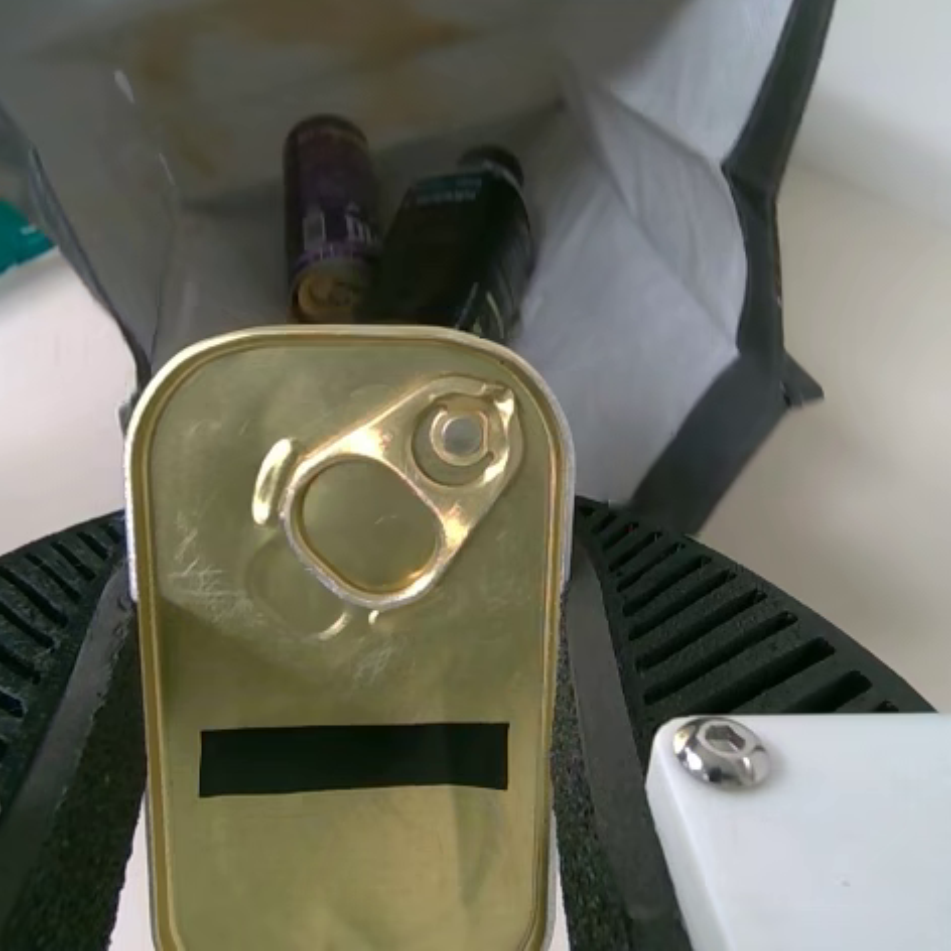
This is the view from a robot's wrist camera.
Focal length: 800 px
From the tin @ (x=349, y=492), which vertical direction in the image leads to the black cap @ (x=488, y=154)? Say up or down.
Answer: up
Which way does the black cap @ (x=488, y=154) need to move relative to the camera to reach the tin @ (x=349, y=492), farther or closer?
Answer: closer
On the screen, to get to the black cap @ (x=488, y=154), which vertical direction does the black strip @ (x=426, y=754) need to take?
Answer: up
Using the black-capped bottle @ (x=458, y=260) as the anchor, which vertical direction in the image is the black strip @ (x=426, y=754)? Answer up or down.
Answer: down
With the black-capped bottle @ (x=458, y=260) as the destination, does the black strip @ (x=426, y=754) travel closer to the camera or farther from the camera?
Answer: farther
